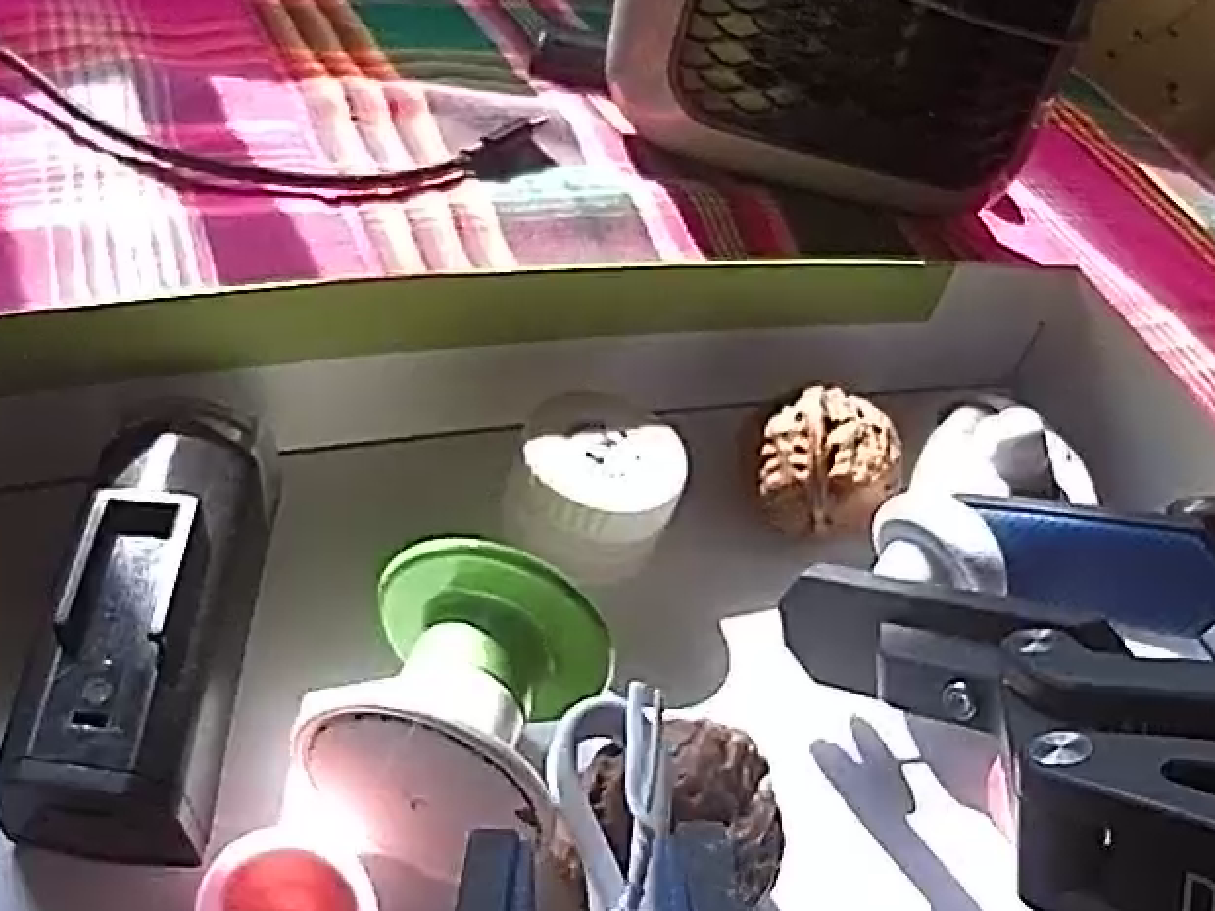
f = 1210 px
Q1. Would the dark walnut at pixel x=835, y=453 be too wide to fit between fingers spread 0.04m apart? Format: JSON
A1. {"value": false}

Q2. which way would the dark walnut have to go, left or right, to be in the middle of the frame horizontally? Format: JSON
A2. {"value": "left"}

